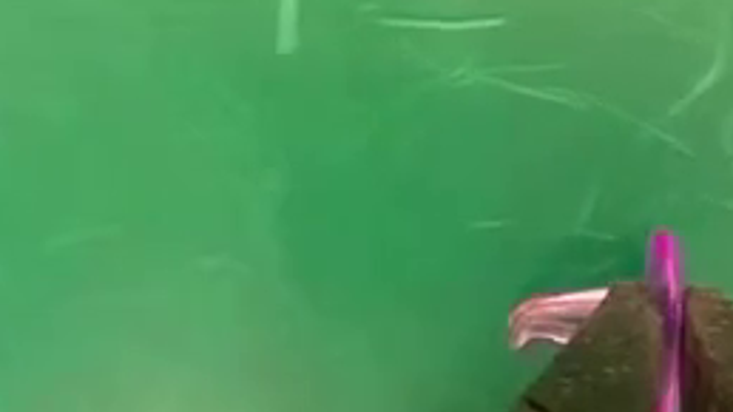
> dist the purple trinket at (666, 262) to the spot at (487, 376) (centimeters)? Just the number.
2.7
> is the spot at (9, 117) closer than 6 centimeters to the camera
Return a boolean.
False
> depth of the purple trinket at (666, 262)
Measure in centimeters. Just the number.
11.4
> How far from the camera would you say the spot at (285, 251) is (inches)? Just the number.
4.4
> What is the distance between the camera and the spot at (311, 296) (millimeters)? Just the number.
114
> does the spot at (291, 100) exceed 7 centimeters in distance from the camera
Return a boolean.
True
